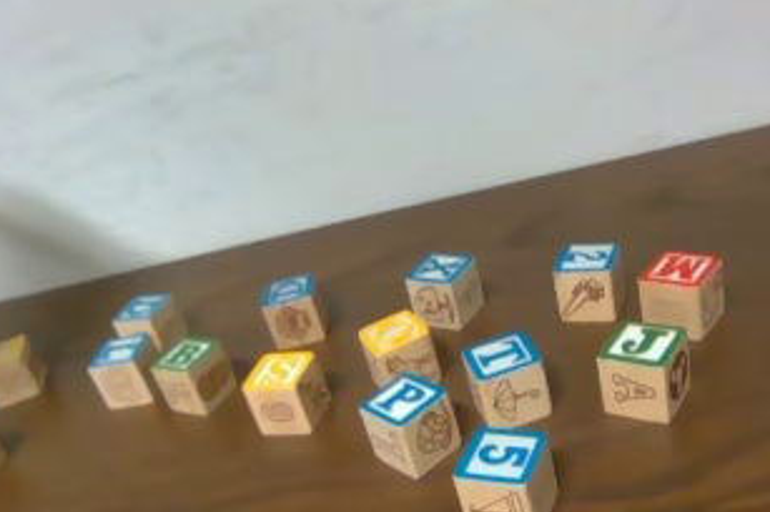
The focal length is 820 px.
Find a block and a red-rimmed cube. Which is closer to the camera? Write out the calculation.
Block: at (507, 468), depth ≈ 30.3 cm
Red-rimmed cube: at (680, 282), depth ≈ 37.6 cm
Compare the depths: 30.3 < 37.6
Closer: block
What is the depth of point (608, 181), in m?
0.562
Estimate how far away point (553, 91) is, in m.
0.564
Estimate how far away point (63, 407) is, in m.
0.492
